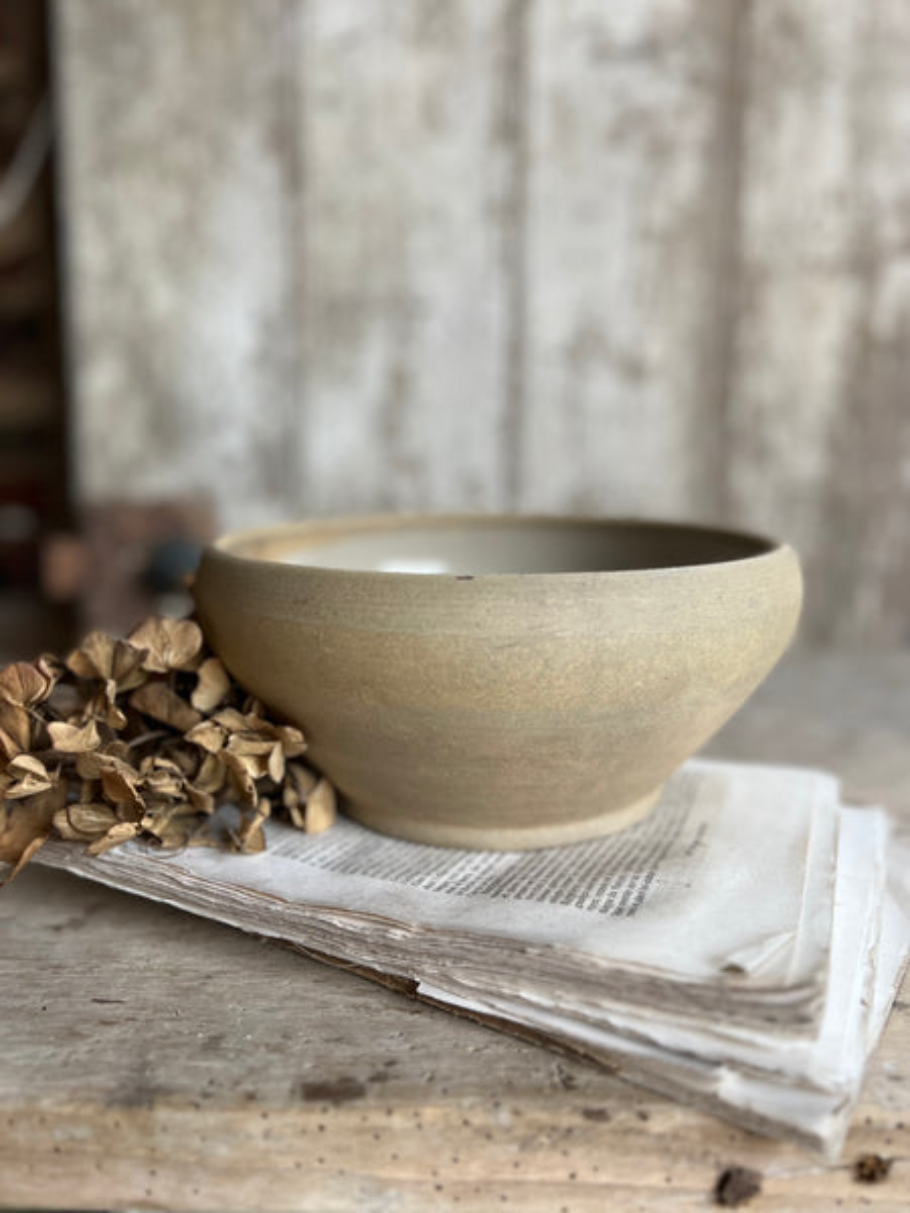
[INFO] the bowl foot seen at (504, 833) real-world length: 11.2 cm
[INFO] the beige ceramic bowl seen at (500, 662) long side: 19.9 cm
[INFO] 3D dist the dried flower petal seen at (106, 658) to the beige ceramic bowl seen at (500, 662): 15.5 cm
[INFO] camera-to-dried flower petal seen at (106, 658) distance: 65.7 cm
